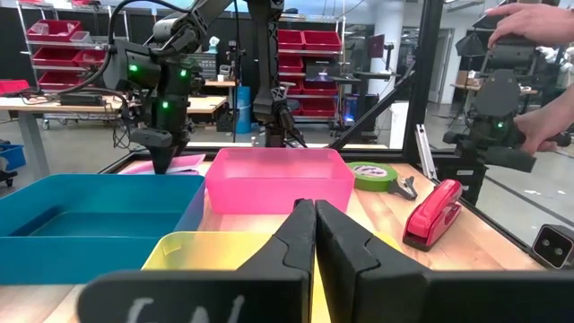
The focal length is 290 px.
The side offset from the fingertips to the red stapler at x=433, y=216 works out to 8 inches to the right.
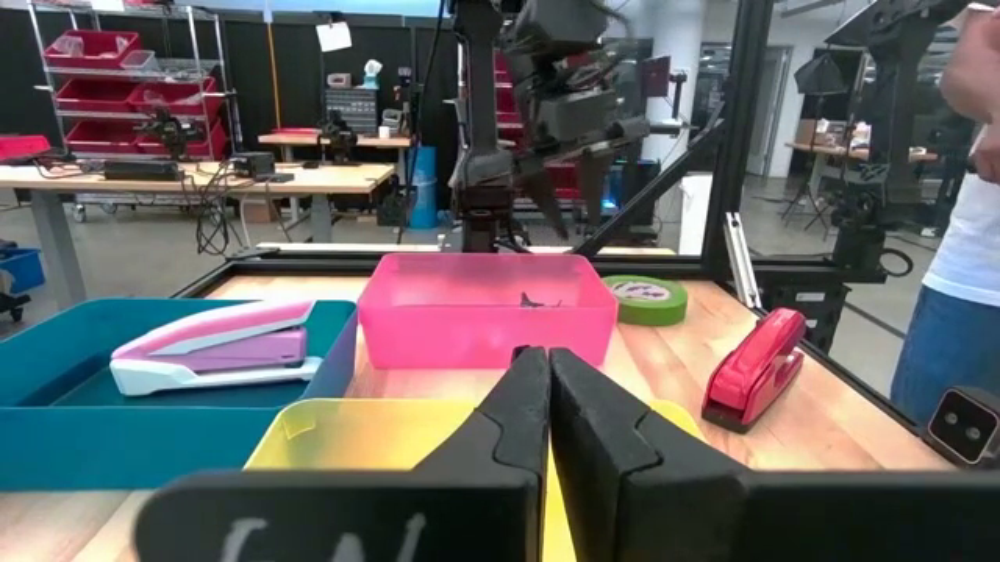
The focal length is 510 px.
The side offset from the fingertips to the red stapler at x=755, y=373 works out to 8 inches to the right.
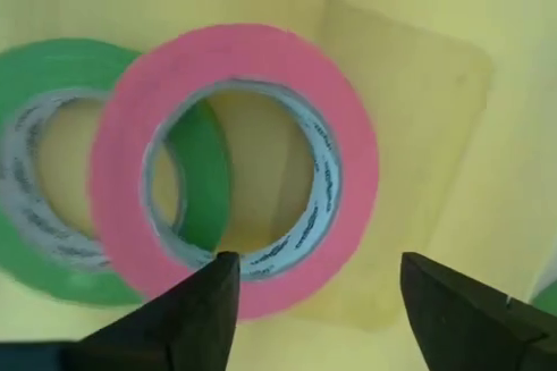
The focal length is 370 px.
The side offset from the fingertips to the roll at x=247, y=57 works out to 1 inch to the left.
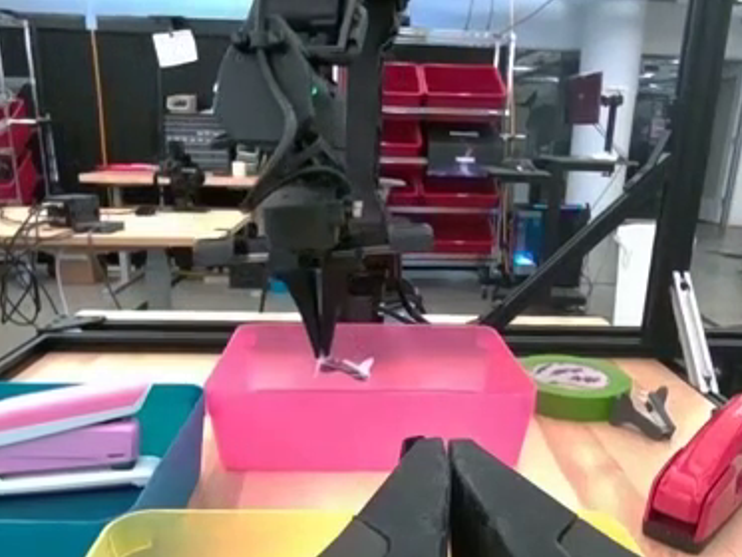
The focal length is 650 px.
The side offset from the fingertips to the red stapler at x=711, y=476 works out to 8 inches to the right.
